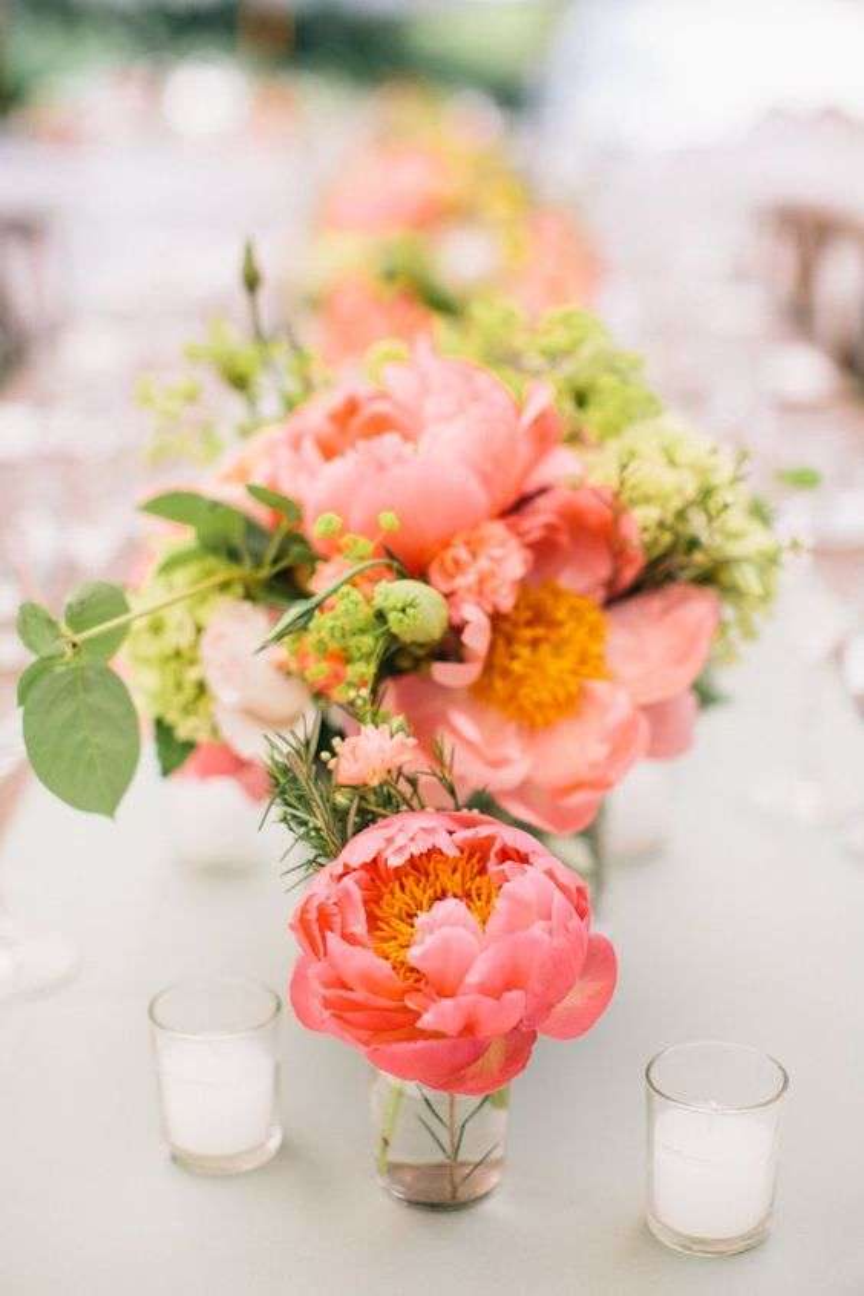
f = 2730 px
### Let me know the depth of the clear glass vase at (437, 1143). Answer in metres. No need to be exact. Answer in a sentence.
The camera is separated from the clear glass vase at (437, 1143) by 1.00 m.

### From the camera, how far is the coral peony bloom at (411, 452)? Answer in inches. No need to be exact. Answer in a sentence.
The z-distance from the camera to the coral peony bloom at (411, 452) is 42 in.

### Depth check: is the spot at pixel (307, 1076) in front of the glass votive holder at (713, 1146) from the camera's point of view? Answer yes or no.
No

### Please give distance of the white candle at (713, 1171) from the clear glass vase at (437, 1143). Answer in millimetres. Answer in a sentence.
Between the white candle at (713, 1171) and the clear glass vase at (437, 1143), the distance is 105 mm.

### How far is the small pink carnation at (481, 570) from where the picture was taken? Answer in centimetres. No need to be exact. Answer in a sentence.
The small pink carnation at (481, 570) sits 107 cm from the camera.

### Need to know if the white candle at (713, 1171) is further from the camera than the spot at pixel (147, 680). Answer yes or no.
No

